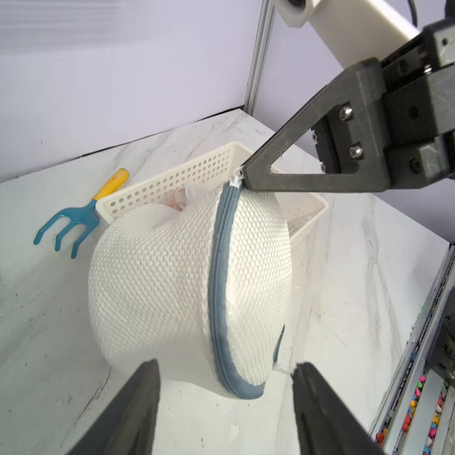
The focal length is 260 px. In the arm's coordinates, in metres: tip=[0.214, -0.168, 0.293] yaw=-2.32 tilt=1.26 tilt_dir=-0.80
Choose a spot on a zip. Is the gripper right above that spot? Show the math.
Zip: pixel (237, 177)
Spot straight below the gripper: below the picture
Gap right in the picture ≈ 0.002 m
Gap up in the picture ≈ 0.102 m
Picture right, in the arm's axes = (cos(yaw), sin(yaw)) = (cos(-2.32), sin(-2.32)) = (-0.681, -0.732)
Picture up, in the arm's axes = (-sin(yaw), cos(yaw)) = (0.732, -0.681)
Move = gap right * picture right + gap up * picture up = 0.002 * (-0.681, -0.732) + 0.102 * (0.732, -0.681) = (0.073, -0.071) m
New position = tip + move = (0.214, -0.168) + (0.073, -0.071) = (0.287, -0.239) m
Distance to move = sqrt(0.073^2 + (-0.071)^2) = 0.102 m
Lined up (within 0.02 m)? 0.102 >= 0.02, so no
